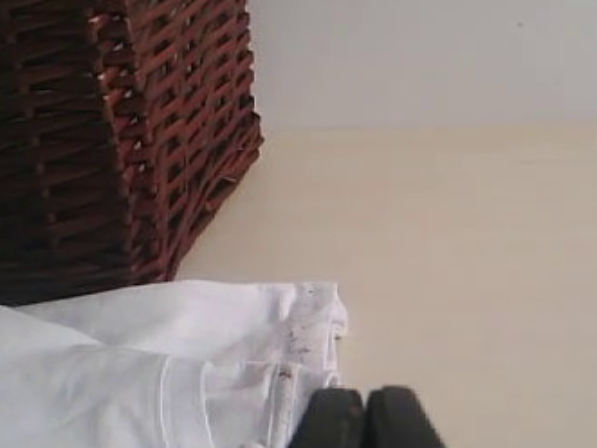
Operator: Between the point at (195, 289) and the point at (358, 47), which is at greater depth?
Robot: point at (358, 47)
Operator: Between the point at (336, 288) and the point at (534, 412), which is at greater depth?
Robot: point at (336, 288)
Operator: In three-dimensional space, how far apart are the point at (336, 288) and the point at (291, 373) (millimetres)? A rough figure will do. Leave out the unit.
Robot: 74
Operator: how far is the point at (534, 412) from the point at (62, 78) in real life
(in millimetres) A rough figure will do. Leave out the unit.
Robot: 266
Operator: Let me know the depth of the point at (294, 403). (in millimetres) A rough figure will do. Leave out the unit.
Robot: 414
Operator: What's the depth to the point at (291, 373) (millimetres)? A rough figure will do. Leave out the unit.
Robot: 436
